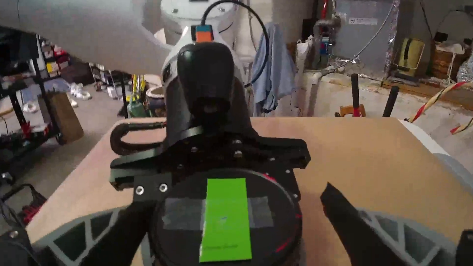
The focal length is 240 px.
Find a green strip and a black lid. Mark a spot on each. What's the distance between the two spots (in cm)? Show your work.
Green strip: at (226, 224), depth ≈ 9.7 cm
Black lid: at (275, 222), depth ≈ 9.8 cm
Offset in the image plane ≈ 2.0 cm
Depth offset = 9.8 − 9.7 = 0.1 cm
Total distance = √(offset in the image plane² + depth offset²) = √(2.0² + 0.1²) = 2.0 cm
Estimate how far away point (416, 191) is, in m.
0.232
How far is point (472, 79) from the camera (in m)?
1.022
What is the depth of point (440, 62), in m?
1.105
